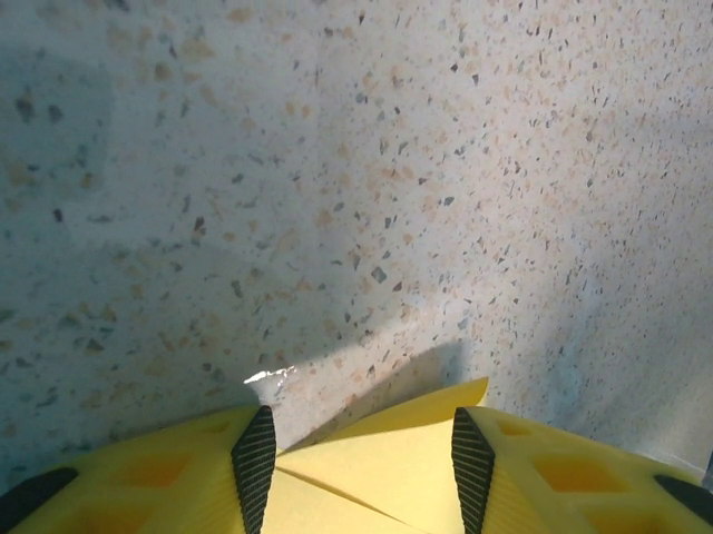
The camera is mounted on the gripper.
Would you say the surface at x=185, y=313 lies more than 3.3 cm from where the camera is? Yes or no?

Yes

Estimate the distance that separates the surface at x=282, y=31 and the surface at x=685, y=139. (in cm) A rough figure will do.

22 cm

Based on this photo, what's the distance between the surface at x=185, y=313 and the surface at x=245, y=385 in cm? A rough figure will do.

2 cm

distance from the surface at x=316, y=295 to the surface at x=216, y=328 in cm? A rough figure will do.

2 cm

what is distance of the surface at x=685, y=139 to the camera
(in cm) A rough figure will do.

21 cm

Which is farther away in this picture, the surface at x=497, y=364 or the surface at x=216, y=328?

The surface at x=497, y=364

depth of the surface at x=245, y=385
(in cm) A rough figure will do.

9 cm

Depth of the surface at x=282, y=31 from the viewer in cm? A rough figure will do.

8 cm

